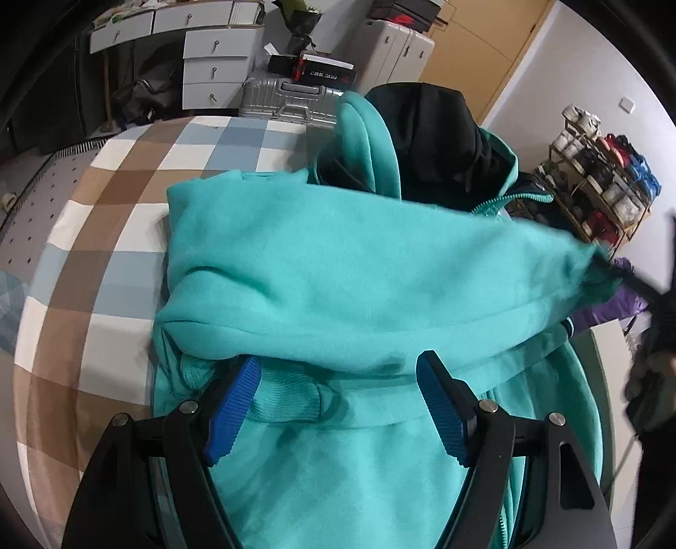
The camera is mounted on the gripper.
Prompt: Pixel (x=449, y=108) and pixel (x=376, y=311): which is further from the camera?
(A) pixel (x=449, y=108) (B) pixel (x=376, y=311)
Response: A

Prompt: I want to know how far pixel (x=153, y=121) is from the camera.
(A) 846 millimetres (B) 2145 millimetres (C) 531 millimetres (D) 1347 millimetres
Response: A

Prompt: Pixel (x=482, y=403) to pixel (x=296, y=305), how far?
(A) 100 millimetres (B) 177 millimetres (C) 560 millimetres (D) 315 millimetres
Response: A

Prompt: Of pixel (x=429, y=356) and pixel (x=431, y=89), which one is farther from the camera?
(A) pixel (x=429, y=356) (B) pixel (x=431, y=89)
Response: B

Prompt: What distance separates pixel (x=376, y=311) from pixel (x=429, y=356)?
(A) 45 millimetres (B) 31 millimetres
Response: A

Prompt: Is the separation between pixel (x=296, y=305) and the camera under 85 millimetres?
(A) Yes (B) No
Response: B

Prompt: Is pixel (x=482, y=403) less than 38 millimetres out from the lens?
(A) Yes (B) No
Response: B

